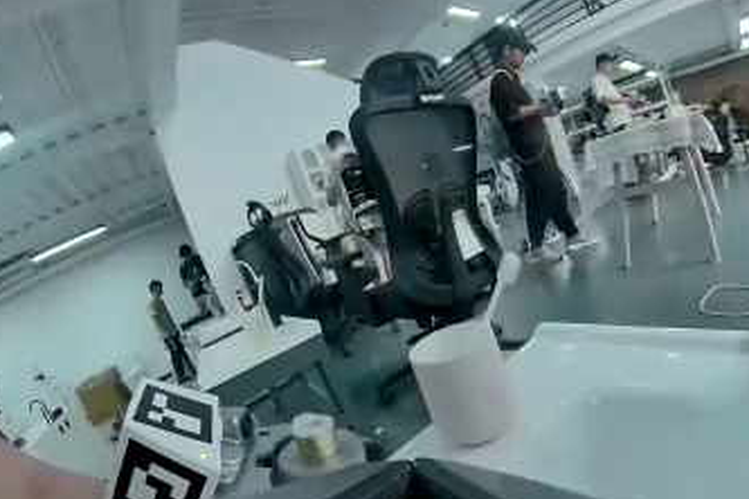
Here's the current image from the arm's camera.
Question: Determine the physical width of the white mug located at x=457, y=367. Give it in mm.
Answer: approx. 76 millimetres

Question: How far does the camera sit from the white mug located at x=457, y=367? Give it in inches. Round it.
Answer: approx. 11 inches

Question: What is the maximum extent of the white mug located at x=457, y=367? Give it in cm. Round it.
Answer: approx. 11 centimetres

